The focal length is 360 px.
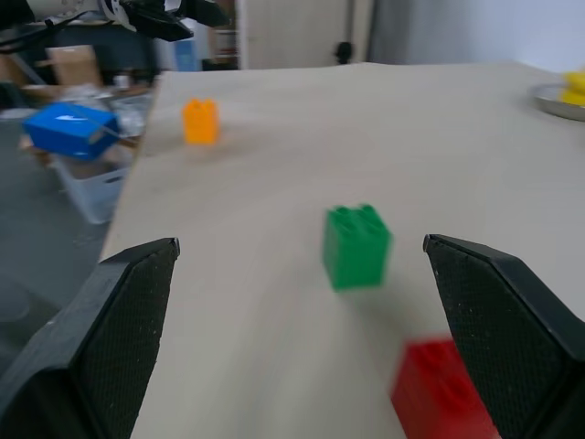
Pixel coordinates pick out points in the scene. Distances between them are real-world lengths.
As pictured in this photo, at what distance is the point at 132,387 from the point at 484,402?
72 millimetres

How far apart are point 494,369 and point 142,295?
7.4cm

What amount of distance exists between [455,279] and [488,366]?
0.069ft

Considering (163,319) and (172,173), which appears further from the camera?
(172,173)

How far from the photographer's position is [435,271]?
3.92 inches

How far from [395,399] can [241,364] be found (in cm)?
7.3

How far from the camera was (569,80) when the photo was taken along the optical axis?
50.3cm

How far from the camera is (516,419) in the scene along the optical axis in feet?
0.215

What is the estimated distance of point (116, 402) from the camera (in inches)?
2.52

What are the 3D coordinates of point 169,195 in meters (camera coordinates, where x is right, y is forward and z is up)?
(-0.103, 0.315, 0.019)

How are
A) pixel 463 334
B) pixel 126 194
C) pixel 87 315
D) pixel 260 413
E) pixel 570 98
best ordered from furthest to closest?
pixel 570 98 → pixel 126 194 → pixel 260 413 → pixel 463 334 → pixel 87 315

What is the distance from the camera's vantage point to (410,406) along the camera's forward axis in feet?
0.463

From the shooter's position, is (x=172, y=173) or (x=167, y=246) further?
(x=172, y=173)

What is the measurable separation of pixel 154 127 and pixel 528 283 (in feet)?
1.473

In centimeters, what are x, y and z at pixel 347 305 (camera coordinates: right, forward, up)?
(3.5, 20.9, -5.2)

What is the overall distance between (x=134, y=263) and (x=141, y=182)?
0.279 meters

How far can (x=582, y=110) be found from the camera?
47.2 centimetres

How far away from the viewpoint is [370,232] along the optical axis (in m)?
0.206

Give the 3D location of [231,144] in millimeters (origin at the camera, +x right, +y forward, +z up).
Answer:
(-63, 409, 83)

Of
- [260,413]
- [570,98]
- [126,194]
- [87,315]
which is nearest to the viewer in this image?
[87,315]

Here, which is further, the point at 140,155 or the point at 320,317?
the point at 140,155

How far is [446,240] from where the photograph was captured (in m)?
0.093

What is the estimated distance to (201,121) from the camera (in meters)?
0.389
